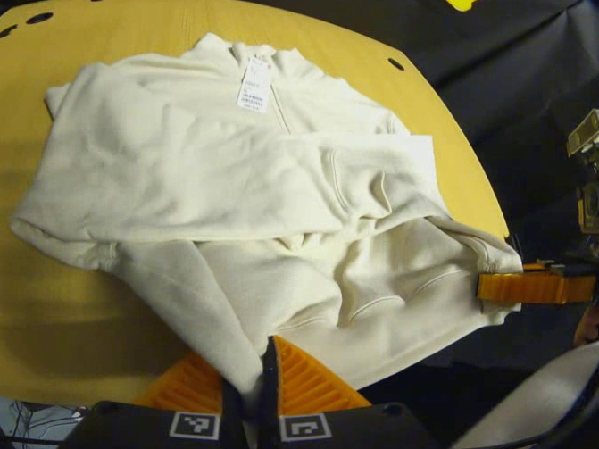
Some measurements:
What is the depth value of the spot at pixel (354, 215)?
Options: 28 centimeters | 16 centimeters
Answer:
28 centimeters
Can you tell how far the cream sweatshirt near (237, 182) is from the camera?
Options: 194 centimeters | 25 centimeters | 49 centimeters | 98 centimeters
Answer:
25 centimeters
49 centimeters: is the spot at pixel (443, 290) farther than that from the camera?
Options: No | Yes
Answer:
No
Verify: the spot at pixel (409, 162) has smaller depth from the camera than the spot at pixel (353, 231).
Options: No | Yes
Answer:
No
how far the spot at pixel (211, 398) from the spot at pixel (443, 290)
Options: 51 centimeters | 76 centimeters | 23 centimeters | 34 centimeters
Answer:
23 centimeters
Judging from the image, how far is the spot at pixel (354, 215) from the cream sweatshirt near (237, 182)?
Options: 20 centimeters | 35 centimeters | 12 centimeters
Answer:
12 centimeters
Quick one: depth of the spot at pixel (211, 398)?
Options: 8 centimeters | 4 centimeters | 17 centimeters | 2 centimeters
Answer:
8 centimeters
Is the distance from the camera to the spot at pixel (191, 331) smaller than the distance from the camera to the spot at pixel (331, 95)?
Options: Yes | No
Answer:
Yes
